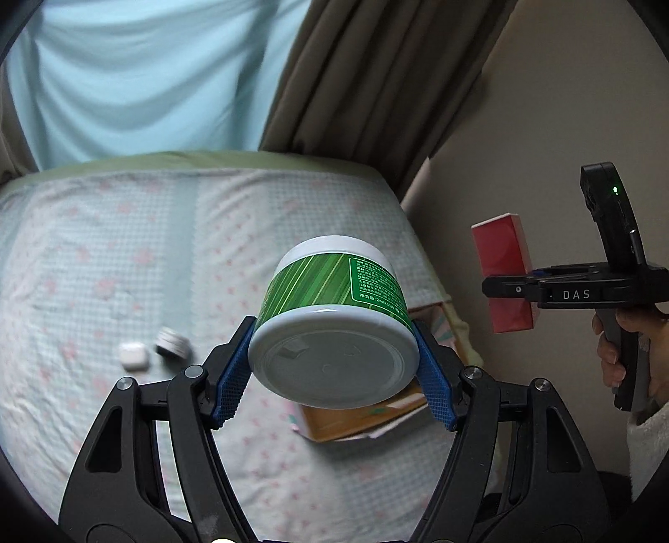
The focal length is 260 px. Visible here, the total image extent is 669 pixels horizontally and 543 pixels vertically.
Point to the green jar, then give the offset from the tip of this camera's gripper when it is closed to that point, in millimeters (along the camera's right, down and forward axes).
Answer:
(335, 309), offset (1, -18, -49)

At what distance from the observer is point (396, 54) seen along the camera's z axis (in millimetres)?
564

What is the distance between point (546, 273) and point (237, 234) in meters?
0.549

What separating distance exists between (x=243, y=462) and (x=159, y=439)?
146mm

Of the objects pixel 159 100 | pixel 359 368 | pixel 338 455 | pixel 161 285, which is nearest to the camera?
pixel 359 368

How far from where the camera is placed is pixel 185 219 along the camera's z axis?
511 millimetres

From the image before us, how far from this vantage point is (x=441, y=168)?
82.7 cm

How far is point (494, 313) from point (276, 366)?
0.198 m

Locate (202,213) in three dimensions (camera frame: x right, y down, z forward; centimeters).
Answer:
(-30.0, -10.2, 53.3)

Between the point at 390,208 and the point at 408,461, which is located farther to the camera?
the point at 390,208

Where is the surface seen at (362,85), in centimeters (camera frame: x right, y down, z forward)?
(8.6, -51.5, 64.1)

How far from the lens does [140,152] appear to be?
723 millimetres

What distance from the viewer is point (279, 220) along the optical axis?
59.5 cm

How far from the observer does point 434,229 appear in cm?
88.9

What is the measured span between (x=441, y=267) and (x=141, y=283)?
35.24 inches

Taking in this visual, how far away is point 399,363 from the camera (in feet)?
0.302

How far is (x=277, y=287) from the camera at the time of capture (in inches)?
4.04

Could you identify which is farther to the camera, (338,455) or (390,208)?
(390,208)
